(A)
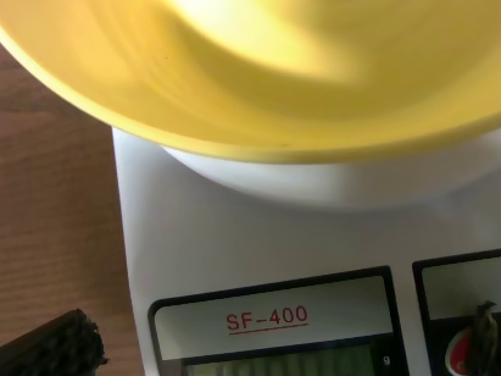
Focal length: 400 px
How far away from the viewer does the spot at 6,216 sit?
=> The spot at 6,216 sits about 15.8 cm away.
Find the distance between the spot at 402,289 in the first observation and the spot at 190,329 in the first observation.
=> 5.8 cm
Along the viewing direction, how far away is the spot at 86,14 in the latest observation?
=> About 7.4 cm from the camera.
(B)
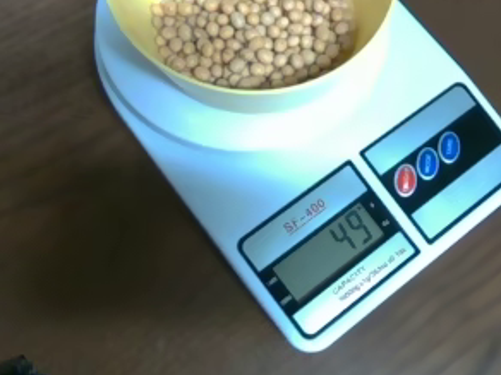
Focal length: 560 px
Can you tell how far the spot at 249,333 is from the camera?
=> I'd estimate 26.0 cm.
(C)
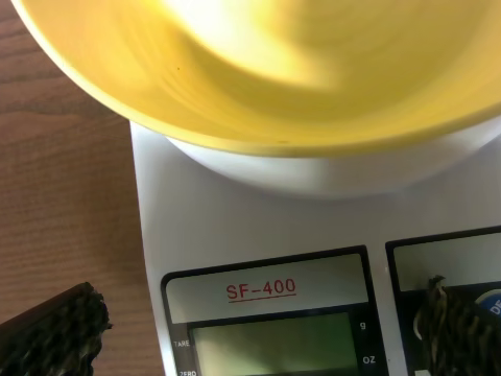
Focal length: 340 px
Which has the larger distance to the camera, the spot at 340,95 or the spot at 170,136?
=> Looks like the spot at 340,95.
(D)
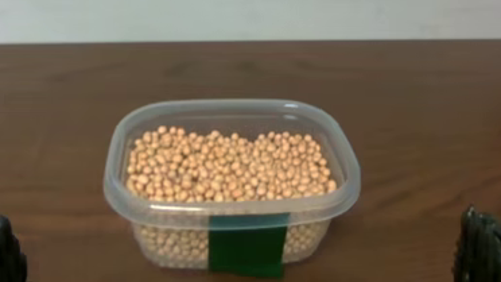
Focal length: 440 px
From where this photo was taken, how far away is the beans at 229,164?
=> It's 30.4 cm away.
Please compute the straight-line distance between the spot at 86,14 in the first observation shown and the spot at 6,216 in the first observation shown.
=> Straight line: 11.3 cm.
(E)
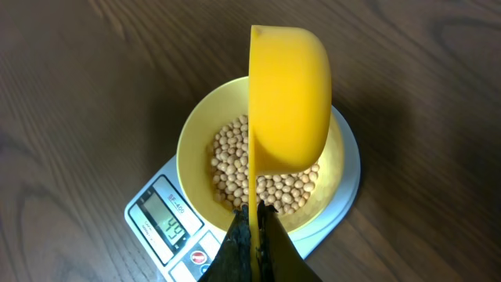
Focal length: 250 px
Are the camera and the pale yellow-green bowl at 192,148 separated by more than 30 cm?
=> Nope.
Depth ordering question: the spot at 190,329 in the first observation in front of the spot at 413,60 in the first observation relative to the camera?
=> Nope.
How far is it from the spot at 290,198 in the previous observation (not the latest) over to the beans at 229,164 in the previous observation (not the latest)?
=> 6.2 cm or so.
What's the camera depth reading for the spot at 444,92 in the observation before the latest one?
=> The spot at 444,92 in the observation before the latest one sits about 51.9 cm away.
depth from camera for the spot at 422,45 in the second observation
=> Roughly 28.1 cm from the viewpoint.
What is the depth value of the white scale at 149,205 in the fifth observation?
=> I'd estimate 25.0 cm.
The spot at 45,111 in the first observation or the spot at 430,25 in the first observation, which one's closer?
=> the spot at 430,25 in the first observation
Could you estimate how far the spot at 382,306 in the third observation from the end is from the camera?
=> I'd estimate 9.8 cm.
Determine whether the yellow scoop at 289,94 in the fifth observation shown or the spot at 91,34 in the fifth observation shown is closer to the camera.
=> It looks like the yellow scoop at 289,94 in the fifth observation shown is nearer.
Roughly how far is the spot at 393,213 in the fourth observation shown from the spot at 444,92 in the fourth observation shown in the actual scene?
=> That's roughly 23.3 cm.
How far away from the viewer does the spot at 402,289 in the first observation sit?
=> Its depth is about 9.6 cm.
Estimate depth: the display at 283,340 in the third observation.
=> Approximately 10.5 cm.
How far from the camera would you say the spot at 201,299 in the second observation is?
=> It's 26.6 cm away.
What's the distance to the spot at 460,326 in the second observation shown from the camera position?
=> It's roughly 25.6 cm from the lens.
